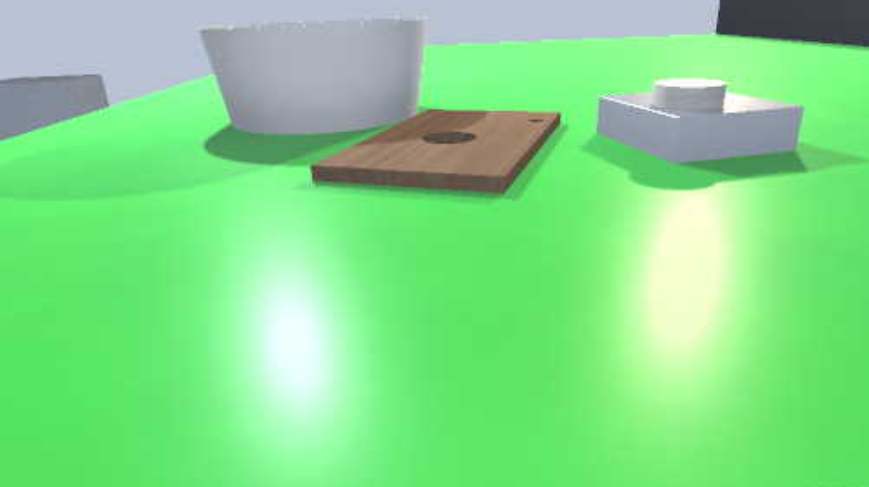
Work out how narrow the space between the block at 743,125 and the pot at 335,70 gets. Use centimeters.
15
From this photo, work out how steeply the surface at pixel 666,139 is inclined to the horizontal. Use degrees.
90
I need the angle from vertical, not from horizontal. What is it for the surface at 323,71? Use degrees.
9
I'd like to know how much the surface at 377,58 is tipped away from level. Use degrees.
81
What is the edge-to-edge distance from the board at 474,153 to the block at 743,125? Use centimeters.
3
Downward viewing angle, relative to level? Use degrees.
22
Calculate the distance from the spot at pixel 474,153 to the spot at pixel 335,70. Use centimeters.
15
